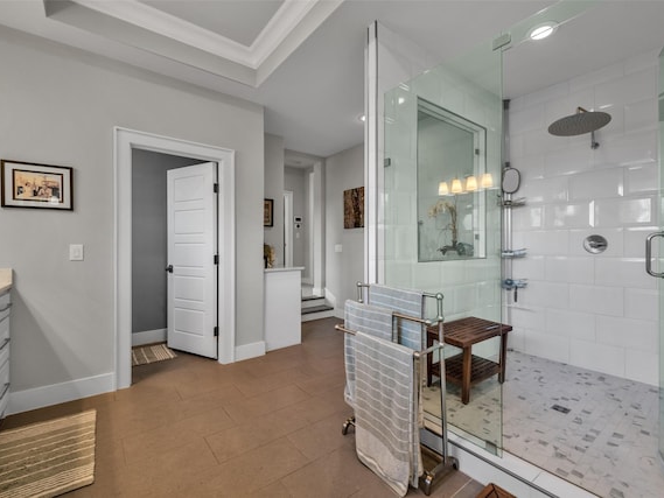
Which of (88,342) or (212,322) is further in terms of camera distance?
(212,322)

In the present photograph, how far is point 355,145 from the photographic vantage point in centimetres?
460

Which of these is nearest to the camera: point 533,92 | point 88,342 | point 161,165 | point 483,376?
point 483,376

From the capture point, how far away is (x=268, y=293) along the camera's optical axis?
3.49m

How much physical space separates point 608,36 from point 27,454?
467 centimetres

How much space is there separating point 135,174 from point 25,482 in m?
3.09

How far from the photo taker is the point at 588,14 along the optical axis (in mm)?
2067

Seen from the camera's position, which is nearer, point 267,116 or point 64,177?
point 64,177

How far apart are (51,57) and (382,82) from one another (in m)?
2.42

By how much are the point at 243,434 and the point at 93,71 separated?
290 cm

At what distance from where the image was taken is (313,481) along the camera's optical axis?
1547 millimetres

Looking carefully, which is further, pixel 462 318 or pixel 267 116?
pixel 267 116

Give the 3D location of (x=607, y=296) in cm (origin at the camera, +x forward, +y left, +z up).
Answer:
(267, -244, -42)

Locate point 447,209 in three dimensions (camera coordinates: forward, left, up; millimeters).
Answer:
(2134, -806, 276)

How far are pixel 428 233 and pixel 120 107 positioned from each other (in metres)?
2.65

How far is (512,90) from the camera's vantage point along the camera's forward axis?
3.12 meters

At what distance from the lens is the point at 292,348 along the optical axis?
3544 millimetres

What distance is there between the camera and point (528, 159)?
3184mm

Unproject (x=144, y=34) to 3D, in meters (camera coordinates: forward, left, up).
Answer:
(2.41, 1.42, 1.63)

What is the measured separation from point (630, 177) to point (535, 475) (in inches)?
100

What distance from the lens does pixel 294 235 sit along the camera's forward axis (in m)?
6.51

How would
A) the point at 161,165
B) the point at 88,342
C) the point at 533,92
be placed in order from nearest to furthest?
the point at 88,342
the point at 533,92
the point at 161,165

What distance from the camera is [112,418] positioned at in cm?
216
